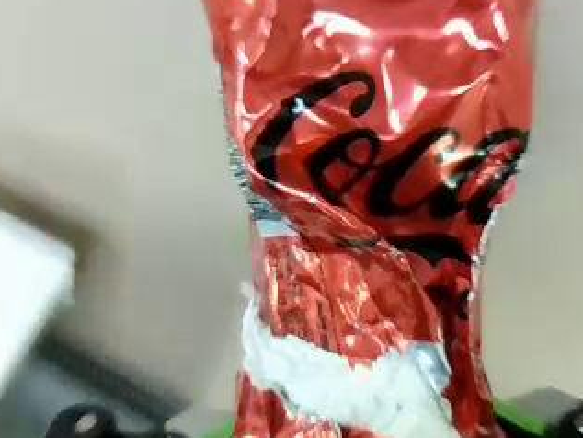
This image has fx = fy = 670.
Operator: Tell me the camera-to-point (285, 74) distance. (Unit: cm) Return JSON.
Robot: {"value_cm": 9.7}
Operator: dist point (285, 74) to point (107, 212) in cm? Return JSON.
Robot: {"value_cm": 13.3}
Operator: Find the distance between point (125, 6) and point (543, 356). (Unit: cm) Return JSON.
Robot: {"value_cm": 16.4}
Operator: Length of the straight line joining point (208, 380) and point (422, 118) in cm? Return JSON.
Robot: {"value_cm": 15.0}
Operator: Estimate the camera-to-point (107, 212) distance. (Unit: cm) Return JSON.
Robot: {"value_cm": 21.4}
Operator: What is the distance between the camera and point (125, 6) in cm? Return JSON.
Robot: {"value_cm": 19.4}
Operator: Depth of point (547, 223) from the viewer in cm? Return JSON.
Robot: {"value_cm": 17.7}
